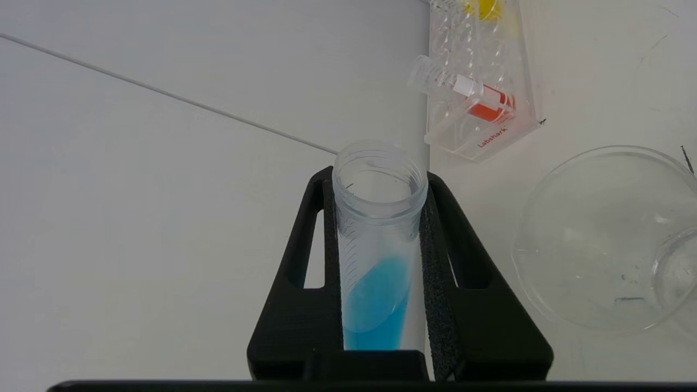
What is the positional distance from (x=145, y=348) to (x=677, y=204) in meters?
0.408

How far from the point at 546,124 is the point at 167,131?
0.383 metres

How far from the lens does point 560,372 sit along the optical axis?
0.261 meters

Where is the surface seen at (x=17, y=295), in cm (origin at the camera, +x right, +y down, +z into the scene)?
(-26.4, 8.3, 28.1)

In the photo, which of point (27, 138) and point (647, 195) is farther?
point (27, 138)

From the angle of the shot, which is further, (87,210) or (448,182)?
(448,182)

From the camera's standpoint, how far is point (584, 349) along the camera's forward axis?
0.819ft

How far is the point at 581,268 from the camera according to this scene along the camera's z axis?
263mm

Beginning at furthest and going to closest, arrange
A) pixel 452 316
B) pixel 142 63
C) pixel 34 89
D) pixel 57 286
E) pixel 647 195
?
1. pixel 142 63
2. pixel 34 89
3. pixel 57 286
4. pixel 647 195
5. pixel 452 316

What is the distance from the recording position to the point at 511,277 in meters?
0.326

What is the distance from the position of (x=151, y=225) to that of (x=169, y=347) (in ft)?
0.371

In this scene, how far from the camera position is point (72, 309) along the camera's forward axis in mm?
290

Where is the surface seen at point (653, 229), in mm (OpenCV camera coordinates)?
(198, 23, 223)

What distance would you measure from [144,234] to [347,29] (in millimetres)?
413

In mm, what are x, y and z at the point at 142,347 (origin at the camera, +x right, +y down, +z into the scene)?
(-173, 131, 298)

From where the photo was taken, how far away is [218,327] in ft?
1.068

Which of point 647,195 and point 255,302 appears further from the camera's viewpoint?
point 255,302

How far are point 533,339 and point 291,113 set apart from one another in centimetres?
41.6

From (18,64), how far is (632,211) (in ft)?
1.794

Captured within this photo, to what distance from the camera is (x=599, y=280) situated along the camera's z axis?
24.8 centimetres

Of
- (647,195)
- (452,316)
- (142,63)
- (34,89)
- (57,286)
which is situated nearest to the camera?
(452,316)

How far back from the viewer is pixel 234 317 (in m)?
0.334

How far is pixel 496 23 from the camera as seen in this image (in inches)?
15.42
